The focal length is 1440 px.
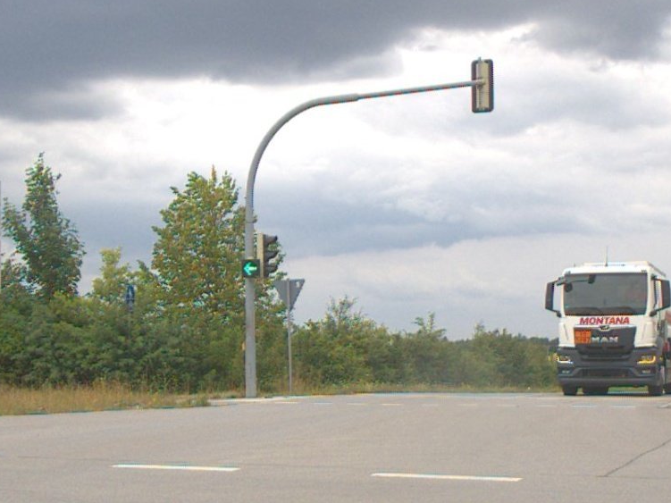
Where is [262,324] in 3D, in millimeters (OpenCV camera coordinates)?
(-1877, 1790, 37037)

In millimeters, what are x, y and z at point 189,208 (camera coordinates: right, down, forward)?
(-3688, -1040, 36513)

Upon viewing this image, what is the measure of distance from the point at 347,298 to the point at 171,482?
105 ft

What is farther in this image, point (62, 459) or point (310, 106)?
point (310, 106)

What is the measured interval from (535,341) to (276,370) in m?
37.9

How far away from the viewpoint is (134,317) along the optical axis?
3403 cm

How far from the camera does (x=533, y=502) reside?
11.7 meters

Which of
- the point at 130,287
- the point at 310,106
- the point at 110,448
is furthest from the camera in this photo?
the point at 130,287

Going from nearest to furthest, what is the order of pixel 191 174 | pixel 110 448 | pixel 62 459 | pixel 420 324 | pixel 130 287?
pixel 62 459 → pixel 110 448 → pixel 130 287 → pixel 191 174 → pixel 420 324

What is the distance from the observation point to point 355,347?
4124cm

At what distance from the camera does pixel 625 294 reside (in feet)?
115

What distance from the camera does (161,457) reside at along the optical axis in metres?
15.7

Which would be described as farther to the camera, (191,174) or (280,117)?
(191,174)

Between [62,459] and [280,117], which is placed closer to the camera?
[62,459]

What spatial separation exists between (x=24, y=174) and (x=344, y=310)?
12830 millimetres

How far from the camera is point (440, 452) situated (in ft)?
52.3

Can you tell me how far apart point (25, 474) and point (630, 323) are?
22.4 metres

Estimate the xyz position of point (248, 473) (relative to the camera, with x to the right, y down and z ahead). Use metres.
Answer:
(-0.85, 2.07, 14.10)

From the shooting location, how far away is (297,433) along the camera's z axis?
61.6 feet

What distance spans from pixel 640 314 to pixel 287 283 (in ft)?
27.4

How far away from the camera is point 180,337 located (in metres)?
34.2

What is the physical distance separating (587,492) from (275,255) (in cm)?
2540

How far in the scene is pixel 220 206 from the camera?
37.0 m
